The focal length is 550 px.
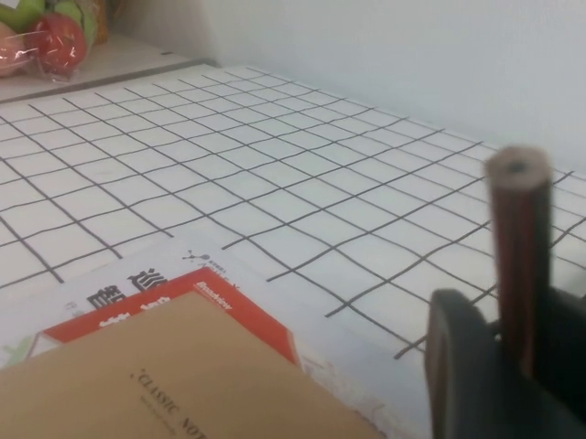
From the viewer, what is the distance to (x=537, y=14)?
520 mm

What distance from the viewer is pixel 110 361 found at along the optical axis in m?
0.239

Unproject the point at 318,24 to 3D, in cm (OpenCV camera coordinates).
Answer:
(4.2, -25.9, 71.4)

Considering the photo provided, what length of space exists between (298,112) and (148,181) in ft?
0.801

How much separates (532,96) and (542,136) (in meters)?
0.041

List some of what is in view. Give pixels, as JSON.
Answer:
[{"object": "red pen", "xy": [519, 230]}]

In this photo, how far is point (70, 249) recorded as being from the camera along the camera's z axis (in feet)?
1.185

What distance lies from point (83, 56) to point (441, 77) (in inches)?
18.91

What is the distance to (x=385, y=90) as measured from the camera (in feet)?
2.198

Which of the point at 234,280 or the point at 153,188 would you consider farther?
the point at 153,188

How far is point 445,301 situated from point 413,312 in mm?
227

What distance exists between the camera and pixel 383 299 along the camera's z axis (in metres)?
0.334

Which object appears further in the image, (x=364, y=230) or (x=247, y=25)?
(x=247, y=25)

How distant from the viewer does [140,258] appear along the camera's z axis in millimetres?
347

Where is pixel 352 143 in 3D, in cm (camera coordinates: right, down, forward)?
(6.9, -8.5, 56.9)

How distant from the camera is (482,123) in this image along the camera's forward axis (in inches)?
23.38

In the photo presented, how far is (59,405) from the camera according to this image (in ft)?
0.708

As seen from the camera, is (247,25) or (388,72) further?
(247,25)
